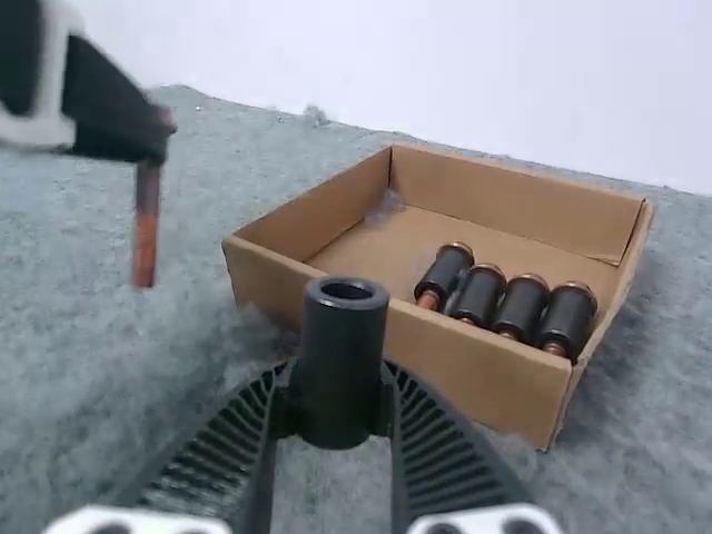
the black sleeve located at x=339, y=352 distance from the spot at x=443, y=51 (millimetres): 388
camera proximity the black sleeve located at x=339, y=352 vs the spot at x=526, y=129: black sleeve located at x=339, y=352
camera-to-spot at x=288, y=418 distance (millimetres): 107
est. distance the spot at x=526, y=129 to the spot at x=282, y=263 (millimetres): 290
